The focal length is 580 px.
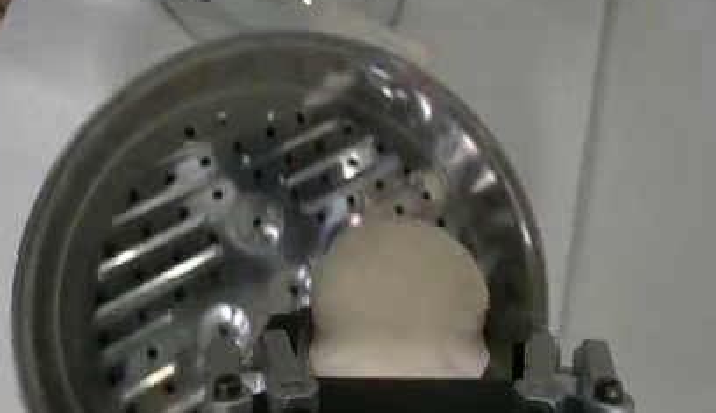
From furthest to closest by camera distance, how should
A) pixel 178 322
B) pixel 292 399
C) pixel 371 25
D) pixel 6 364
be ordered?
pixel 371 25 → pixel 6 364 → pixel 178 322 → pixel 292 399

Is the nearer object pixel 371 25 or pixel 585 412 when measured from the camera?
pixel 585 412

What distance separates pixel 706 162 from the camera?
1.630 feet

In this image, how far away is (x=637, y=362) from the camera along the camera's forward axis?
19.97 inches

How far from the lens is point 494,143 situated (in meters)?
0.374

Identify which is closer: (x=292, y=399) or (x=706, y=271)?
(x=292, y=399)

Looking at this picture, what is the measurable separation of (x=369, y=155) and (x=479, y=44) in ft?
0.990

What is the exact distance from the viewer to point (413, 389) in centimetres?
16.1

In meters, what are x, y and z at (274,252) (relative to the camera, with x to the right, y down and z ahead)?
(-0.055, 0.030, 0.388)

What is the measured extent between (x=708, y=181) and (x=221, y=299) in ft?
1.348

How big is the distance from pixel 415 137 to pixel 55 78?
331mm

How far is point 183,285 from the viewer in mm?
367

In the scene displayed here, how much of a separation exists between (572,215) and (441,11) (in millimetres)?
271

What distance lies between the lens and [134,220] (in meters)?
0.365

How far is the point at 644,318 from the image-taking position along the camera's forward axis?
20.30 inches

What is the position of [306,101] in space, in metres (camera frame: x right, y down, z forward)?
(-0.036, -0.074, 0.410)

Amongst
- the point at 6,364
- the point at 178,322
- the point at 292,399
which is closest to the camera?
the point at 292,399

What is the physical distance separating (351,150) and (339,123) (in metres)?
0.021

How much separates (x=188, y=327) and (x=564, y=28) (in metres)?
0.562

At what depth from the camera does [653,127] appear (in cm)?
57.9

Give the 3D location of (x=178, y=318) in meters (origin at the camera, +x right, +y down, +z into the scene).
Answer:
(-0.111, 0.069, 0.362)

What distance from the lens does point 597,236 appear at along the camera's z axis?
2.009ft

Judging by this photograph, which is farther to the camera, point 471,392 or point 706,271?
point 706,271
